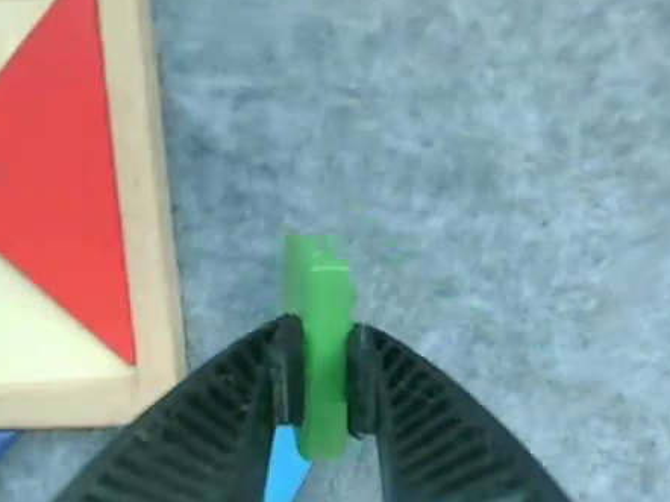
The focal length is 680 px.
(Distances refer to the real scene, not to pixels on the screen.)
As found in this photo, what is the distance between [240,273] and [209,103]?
0.042m

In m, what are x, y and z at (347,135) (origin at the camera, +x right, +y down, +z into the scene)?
(0.003, -0.028, 0.162)

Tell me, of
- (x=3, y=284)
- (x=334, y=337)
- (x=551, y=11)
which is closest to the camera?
(x=334, y=337)

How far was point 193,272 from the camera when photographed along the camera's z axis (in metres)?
0.174

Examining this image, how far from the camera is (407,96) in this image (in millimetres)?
158

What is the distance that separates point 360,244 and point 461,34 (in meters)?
0.055

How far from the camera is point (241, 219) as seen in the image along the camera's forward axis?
170mm

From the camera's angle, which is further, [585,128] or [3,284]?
[3,284]

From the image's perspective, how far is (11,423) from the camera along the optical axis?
0.177 m

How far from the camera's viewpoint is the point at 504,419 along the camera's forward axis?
16.9 centimetres

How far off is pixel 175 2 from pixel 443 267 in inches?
3.56

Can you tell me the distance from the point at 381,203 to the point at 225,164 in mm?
39

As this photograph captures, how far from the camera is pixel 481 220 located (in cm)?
16.1

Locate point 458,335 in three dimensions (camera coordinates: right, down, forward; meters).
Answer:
(0.030, 0.021, 0.167)

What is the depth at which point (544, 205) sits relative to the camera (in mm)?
159

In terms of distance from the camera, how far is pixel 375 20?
0.156m

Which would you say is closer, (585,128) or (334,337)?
(334,337)

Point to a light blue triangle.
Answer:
[276, 481]
